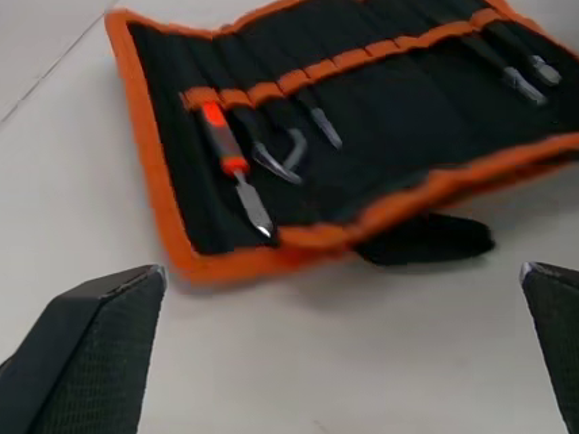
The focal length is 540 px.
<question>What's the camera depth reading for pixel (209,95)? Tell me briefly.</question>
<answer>Maybe 0.239 m.</answer>
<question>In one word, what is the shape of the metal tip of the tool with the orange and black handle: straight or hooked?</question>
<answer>Straight</answer>
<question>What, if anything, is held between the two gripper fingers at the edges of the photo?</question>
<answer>The gripper is not holding anything between its fingers.</answer>
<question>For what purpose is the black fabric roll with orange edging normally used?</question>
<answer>It is normally used to store and carry hand tools in an organised manner.</answer>
